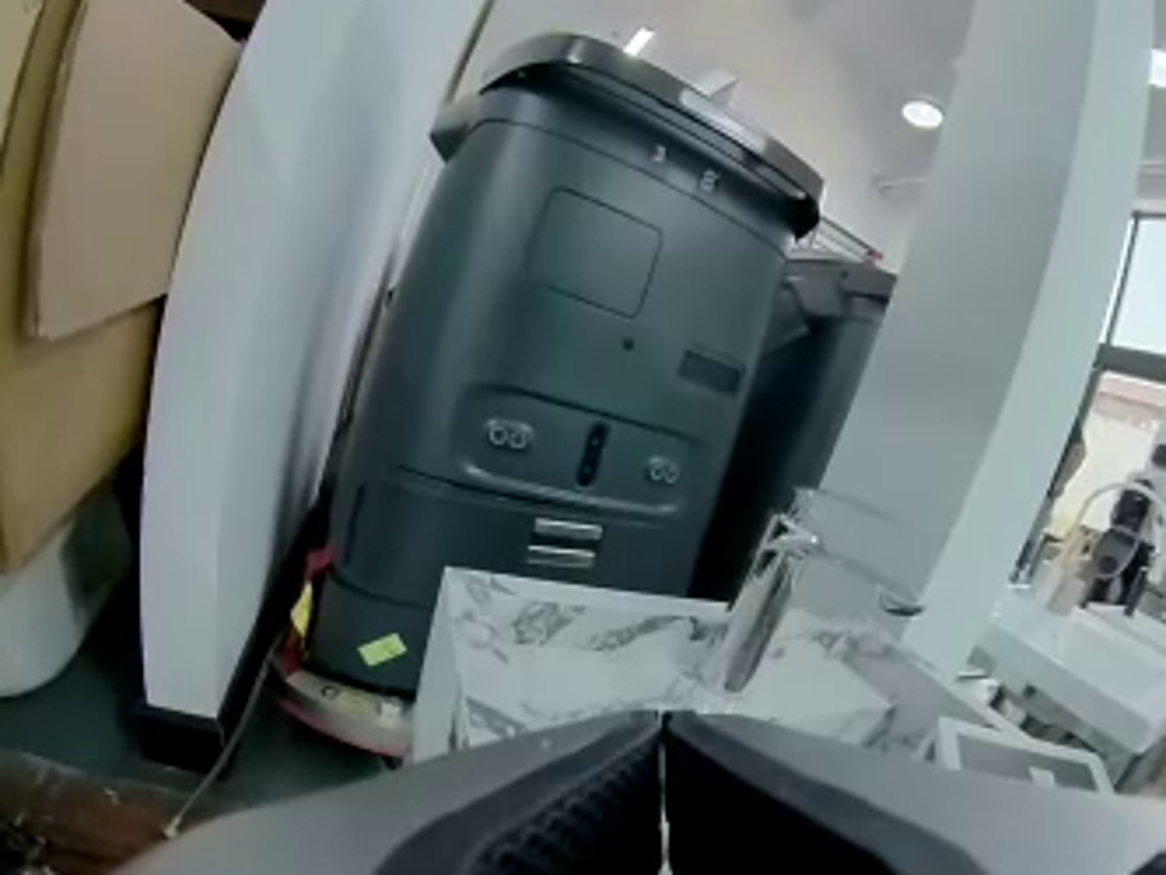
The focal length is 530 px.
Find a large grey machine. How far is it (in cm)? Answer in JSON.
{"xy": [586, 355], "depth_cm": 66.0}
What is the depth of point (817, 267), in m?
1.056
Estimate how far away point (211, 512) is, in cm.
46.4
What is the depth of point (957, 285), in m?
0.644
